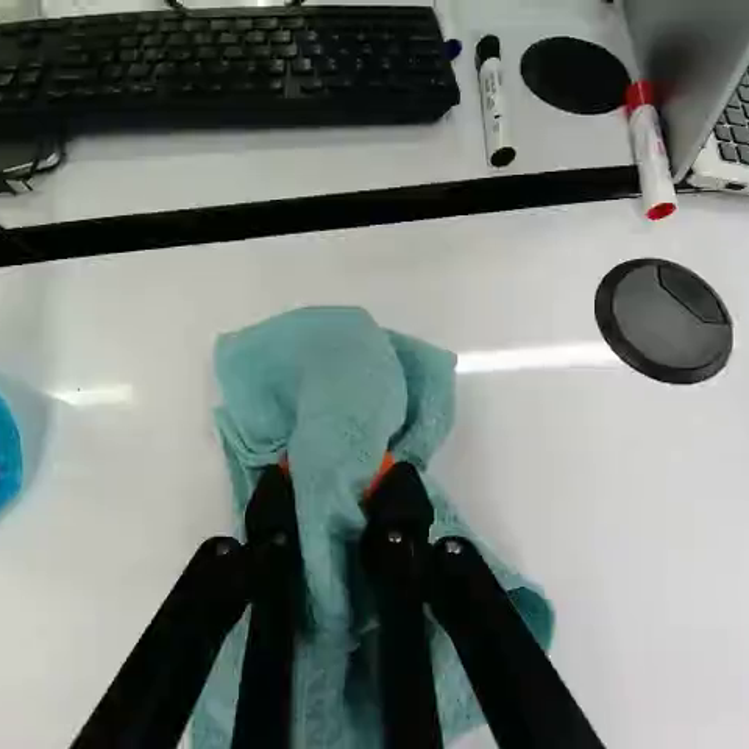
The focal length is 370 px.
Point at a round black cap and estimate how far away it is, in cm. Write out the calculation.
Pixel: (665, 320)
Edges: (613, 269), (715, 372)
Size in the image = sqrt((715 - 613)^2 + (372 - 269)^2) = 145 px
Real size: about 9.0 cm
Distance from the camera = focal length * real size / size in the image = 370 * 9.0 / 145 = 23.0 cm
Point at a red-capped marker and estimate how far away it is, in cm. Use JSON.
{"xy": [643, 120], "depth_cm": 26.5}
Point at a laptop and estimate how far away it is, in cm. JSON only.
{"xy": [710, 78], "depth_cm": 20.9}
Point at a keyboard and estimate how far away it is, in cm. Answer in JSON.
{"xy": [359, 63], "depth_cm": 26.5}
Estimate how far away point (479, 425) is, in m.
0.223
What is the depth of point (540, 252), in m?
0.256
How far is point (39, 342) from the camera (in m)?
0.241
